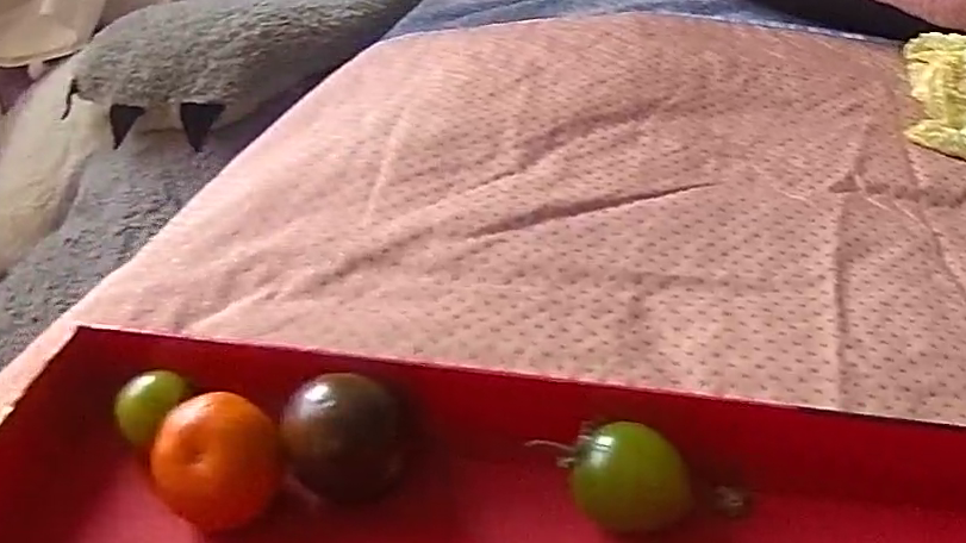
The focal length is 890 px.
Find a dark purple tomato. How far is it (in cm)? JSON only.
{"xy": [348, 437], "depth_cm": 23.7}
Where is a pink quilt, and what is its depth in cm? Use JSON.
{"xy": [717, 211], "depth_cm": 38.4}
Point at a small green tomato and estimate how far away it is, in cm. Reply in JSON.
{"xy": [148, 404], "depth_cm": 24.8}
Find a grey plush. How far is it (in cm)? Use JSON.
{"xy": [2, 175], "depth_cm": 74.8}
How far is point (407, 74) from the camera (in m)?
0.485
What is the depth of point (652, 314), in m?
0.337
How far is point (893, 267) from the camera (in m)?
0.366
